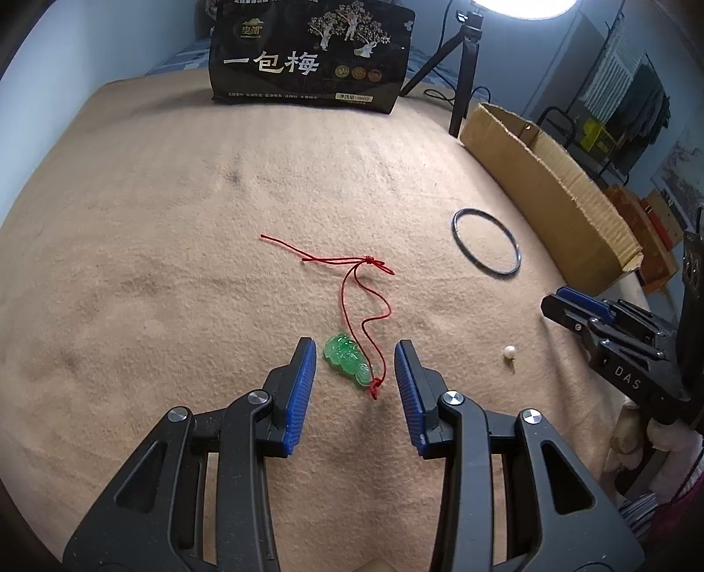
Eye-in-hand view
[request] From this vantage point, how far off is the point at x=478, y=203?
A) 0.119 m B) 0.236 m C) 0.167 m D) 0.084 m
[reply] B) 0.236 m
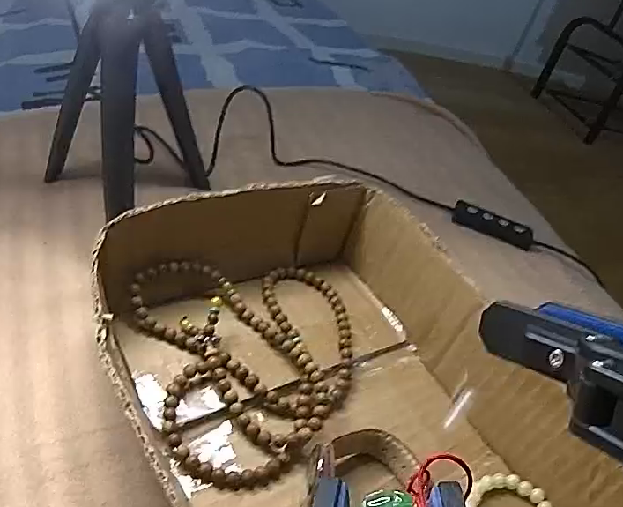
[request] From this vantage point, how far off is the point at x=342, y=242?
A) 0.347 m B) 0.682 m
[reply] A) 0.347 m
